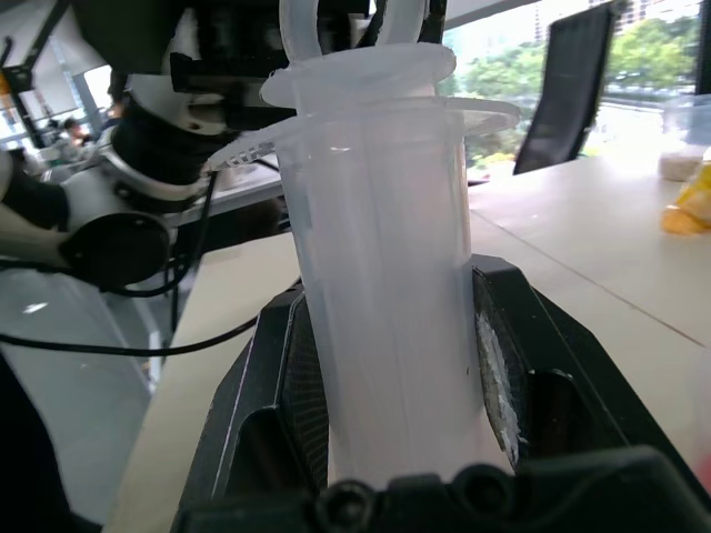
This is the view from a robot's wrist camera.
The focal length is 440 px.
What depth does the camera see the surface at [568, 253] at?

43.5 centimetres

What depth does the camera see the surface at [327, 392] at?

8.3 centimetres

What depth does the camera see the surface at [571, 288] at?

37.9 centimetres

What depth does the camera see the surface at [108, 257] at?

28.1 centimetres

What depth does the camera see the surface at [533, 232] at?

50.0 centimetres

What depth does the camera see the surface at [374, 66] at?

7.1 centimetres

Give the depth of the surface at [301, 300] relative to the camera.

8.5 centimetres

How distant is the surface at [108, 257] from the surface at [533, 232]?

42.8 centimetres

